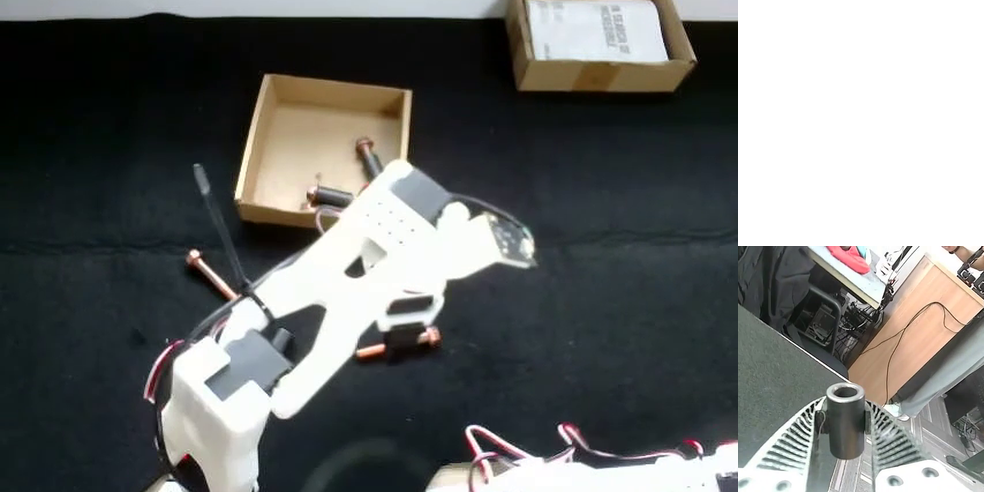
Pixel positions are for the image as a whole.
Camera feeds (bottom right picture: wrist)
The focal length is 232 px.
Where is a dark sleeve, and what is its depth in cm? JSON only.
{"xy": [846, 438], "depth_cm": 12.1}
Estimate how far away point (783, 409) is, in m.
0.279
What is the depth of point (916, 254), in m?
1.425
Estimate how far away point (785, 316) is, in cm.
78.1
